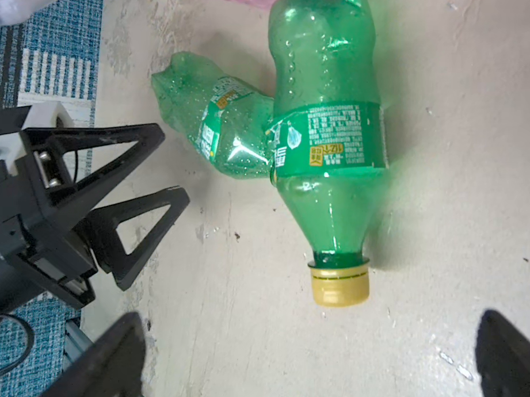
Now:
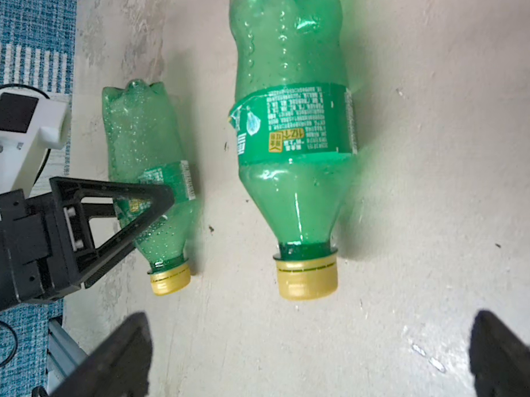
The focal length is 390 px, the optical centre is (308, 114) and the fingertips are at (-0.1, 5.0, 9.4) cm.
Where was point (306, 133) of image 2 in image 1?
[344, 148]
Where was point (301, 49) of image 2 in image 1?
[338, 68]
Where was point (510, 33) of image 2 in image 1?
out of view
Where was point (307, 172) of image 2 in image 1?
[344, 185]
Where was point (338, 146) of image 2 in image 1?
[373, 161]
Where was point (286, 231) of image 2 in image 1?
[321, 240]
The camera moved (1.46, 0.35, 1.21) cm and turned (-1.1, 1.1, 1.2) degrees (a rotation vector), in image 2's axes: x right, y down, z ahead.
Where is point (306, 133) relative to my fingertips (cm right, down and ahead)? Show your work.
In image 1: (344, 148)
Lens distortion: small
With the camera's turn undone = (344, 148) rotated by (1.1, -1.1, -1.2) degrees = (337, 140)
Shift in x = 337 − 306 = 31 px
Pixels from centre = 337 − 308 = 29 px
Depth = (focal length × move right − pixels from centre × move ahead) / shift = (390 × 1.46 − 29 × 1.21) / 31 = (569.4 − 35.09) / 31 = 534.31 / 31 = 17.2 cm
Right of the camera = (x − centre x) × depth / focal length = (306 − 308) × 17.2 / 390 = -0.1 cm
Down from the camera = (y − centre y) × depth / focal length = (133 − 114) × 17.2 / 390 = 0.8 cm
From the fingertips = (right, down, depth) − fingertips = (-0.1, 0.8, 17.2) − (-0.1, 5.0, 9.4) = (0.0, -4.2, 7.8) cm
Would the fingertips close on that exact spot? no
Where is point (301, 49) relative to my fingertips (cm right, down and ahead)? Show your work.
In image 1: (338, 68)
Lens distortion: small
With the camera's turn undone = (338, 68) rotated by (1.1, -1.1, -1.2) degrees = (329, 60)
Shift in x = 329 − 301 = 28 px
Pixels from centre = 329 − 308 = 21 px
Depth = (focal length × move right − pixels from centre × move ahead) / shift = (390 × 1.46 − 21 × 1.21) / 28 = (569.4 − 25.41) / 28 = 543.99 / 28 = 19.4 cm
Right of the camera ≈ -0.3 cm
Down from the camera ≈ -3.0 cm
From the fingertips = (right, down, depth) − fingertips = (-0.3, -3.0, 19.4) − (-0.1, 5.0, 9.4) = (-0.2, -8.0, 10.0) cm
Would the fingertips close on that exact spot? no
